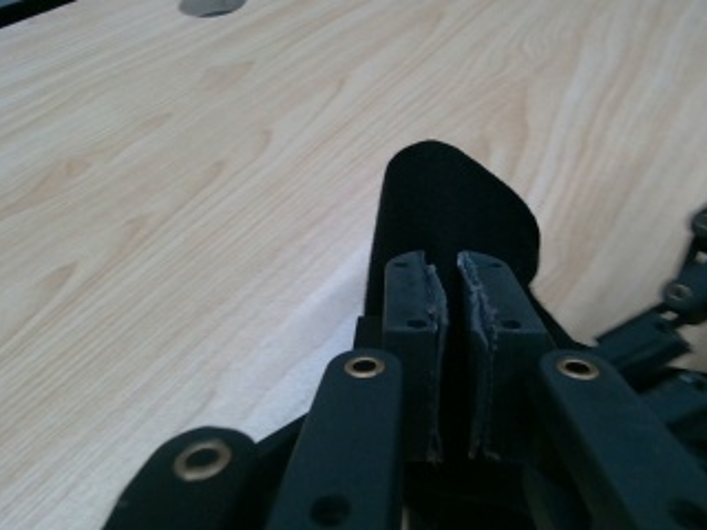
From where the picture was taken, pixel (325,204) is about twenty-three centimetres away.
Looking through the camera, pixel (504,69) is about twenty-nine centimetres away.
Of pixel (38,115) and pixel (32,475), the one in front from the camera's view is pixel (32,475).
